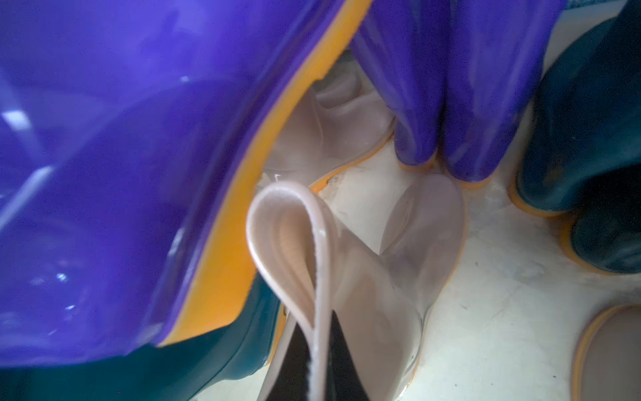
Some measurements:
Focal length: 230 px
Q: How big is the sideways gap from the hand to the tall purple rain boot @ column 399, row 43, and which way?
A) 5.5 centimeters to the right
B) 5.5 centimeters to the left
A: A
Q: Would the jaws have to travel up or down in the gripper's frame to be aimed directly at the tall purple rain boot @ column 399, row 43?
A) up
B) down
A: A
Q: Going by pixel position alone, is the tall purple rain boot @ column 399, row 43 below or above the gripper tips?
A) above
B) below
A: A
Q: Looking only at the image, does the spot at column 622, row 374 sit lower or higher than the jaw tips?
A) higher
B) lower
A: B
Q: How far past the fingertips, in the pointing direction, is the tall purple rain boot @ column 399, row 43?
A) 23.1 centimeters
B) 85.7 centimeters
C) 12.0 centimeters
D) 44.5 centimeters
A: C
